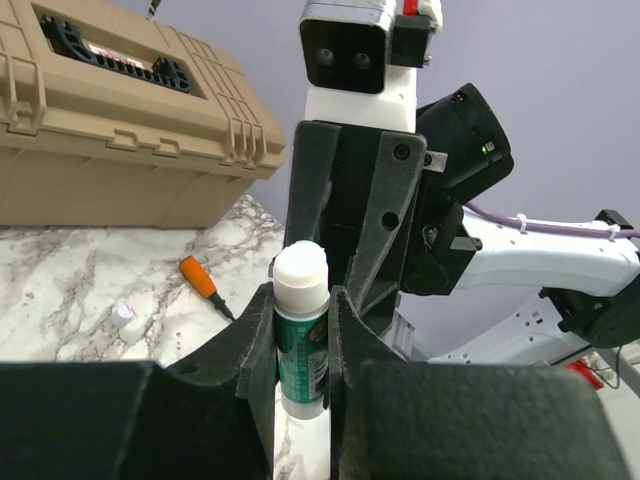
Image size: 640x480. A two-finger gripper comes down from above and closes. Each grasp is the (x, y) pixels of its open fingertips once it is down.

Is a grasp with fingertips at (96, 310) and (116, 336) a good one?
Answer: No

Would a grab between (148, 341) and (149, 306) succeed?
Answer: No

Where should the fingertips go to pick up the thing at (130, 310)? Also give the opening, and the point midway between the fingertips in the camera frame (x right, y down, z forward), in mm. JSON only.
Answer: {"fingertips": [[105, 308], [137, 327]], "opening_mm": 43, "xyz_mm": [-241, 88, 465]}

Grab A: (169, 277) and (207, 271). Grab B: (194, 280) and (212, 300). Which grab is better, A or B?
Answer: A

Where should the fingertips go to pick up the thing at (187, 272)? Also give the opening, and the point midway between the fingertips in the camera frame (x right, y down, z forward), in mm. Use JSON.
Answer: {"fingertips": [[192, 304], [217, 281]], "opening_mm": 66, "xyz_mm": [-172, 70, 573]}

